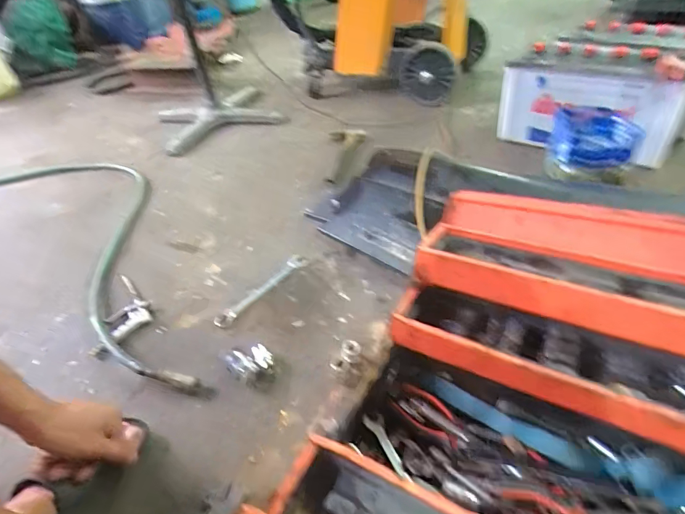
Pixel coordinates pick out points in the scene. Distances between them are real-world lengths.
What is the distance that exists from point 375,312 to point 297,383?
7.08 inches

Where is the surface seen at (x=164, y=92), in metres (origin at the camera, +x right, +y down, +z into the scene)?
(-1.096, -1.015, 2.499)

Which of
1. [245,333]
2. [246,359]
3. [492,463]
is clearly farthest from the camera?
[245,333]

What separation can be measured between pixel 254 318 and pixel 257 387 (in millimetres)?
147

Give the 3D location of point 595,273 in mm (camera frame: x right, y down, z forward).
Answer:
(323, 22, 506)

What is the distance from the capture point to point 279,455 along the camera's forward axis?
0.547 m

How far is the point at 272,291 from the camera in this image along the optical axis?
799 mm

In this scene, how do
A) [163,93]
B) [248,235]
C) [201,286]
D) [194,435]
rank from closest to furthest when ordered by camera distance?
[194,435] < [201,286] < [248,235] < [163,93]

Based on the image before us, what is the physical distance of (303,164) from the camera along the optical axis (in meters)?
1.259

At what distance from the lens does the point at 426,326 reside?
48.8cm

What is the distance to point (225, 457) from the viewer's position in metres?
0.552

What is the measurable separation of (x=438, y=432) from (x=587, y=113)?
0.914 m

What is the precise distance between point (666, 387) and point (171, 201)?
119.2 centimetres

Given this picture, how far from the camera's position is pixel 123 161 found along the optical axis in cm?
151.2

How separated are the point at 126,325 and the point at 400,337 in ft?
1.821

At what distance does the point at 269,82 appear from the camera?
1.856 metres

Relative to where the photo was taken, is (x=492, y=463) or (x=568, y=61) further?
(x=568, y=61)

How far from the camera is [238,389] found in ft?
2.070

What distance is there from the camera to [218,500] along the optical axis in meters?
0.502

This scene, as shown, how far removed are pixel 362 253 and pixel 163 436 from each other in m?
0.474

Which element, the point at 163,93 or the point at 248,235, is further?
the point at 163,93

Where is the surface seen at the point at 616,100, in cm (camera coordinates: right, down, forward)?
(70.3, -40.2, 102.1)
